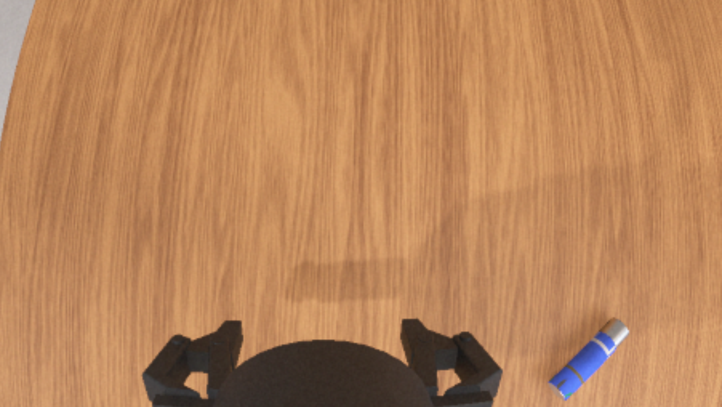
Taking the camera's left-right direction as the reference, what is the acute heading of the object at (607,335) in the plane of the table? About 37 degrees.
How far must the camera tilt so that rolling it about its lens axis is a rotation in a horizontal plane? About 8 degrees.
